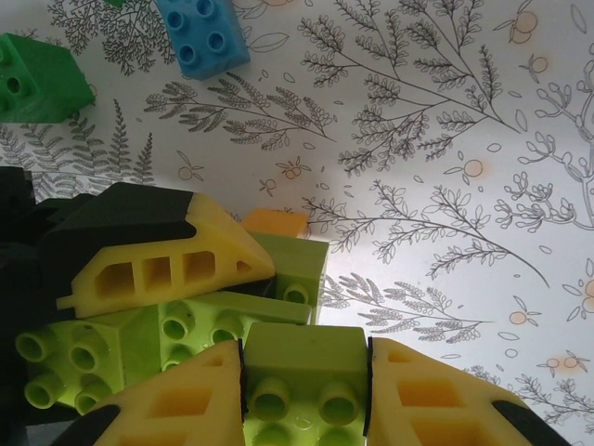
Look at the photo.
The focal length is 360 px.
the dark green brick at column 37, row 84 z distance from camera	17.5 centimeters
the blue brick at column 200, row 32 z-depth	17.3 centimeters
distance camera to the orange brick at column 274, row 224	18.8 centimeters
